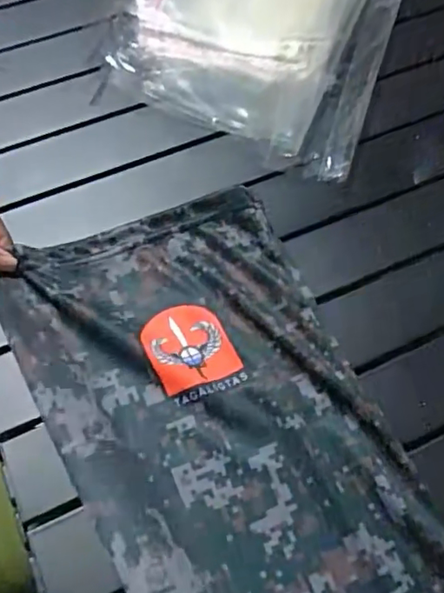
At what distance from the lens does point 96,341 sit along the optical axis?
0.37 meters

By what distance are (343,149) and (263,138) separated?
67 millimetres

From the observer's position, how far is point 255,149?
1.496 ft

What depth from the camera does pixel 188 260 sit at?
407 millimetres

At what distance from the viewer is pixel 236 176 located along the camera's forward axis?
17.62 inches

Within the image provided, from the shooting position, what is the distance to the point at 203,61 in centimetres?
50.5

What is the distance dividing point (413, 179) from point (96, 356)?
0.29 m

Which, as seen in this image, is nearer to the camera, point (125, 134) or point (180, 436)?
point (180, 436)

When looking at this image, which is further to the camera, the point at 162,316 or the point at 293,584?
the point at 162,316

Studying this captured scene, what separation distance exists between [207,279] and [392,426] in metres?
0.16

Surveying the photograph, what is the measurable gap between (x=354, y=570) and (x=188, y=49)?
44.8 centimetres

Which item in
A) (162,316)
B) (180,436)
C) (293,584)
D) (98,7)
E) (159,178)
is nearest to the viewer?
(293,584)

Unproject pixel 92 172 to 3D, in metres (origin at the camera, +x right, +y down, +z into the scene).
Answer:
(-0.109, -0.104, 0.454)

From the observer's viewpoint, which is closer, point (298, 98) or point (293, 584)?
point (293, 584)

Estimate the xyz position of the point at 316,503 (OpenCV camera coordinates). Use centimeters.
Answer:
(5.8, 12.7, 33.1)

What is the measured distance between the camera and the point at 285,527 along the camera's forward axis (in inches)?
12.84

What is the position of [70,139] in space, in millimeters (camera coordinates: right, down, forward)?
(-131, -135, 465)

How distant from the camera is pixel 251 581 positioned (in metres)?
0.31

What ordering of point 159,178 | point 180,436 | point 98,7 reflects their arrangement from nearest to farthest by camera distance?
point 180,436 → point 159,178 → point 98,7

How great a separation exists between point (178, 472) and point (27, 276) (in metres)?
0.17

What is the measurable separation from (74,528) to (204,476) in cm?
8.5

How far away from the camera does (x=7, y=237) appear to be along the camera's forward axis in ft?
1.26

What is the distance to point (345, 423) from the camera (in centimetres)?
35.2
